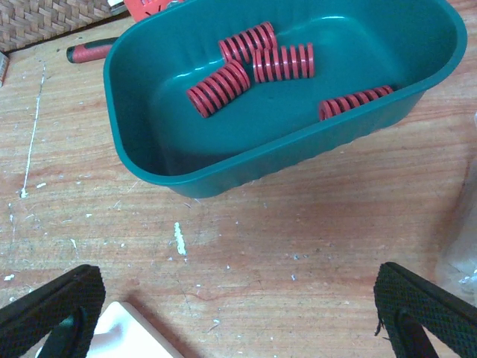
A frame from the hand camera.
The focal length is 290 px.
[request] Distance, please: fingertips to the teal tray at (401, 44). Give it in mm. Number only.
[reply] 242
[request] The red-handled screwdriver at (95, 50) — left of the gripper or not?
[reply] yep
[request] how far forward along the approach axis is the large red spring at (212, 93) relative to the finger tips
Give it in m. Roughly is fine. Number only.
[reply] 0.18
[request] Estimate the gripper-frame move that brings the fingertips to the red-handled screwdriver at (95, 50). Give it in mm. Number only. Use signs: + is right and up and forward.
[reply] -165, 55, 278
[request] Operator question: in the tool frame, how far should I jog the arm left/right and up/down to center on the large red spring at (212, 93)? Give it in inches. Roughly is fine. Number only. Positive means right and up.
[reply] -1, 1
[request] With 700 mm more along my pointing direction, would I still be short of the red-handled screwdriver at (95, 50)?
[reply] nope
